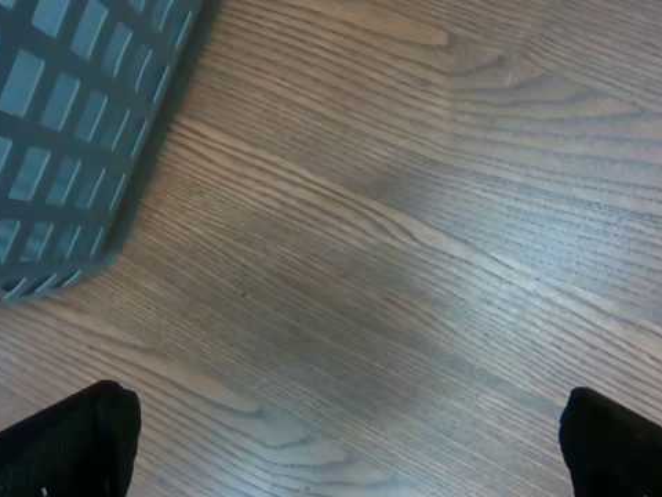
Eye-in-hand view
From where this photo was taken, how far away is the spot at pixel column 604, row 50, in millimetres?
282 millimetres.
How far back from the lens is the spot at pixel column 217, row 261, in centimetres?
32.2 centimetres.
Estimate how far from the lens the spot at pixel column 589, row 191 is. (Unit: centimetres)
28.1 centimetres.
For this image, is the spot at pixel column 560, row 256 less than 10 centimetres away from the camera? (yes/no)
No.
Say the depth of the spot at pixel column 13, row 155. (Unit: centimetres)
19.6 centimetres.
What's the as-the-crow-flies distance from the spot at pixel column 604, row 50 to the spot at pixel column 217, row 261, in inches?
11.6 inches.
